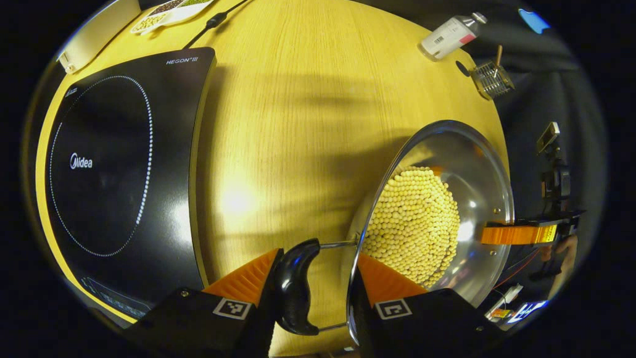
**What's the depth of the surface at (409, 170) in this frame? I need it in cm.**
roughly 18.9 cm

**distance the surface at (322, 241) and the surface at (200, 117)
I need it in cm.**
roughly 15.4 cm

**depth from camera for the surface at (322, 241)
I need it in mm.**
roughly 170 mm

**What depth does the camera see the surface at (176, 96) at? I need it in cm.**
roughly 10.7 cm

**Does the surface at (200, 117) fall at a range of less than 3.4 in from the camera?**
no

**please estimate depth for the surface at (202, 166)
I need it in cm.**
roughly 14.7 cm

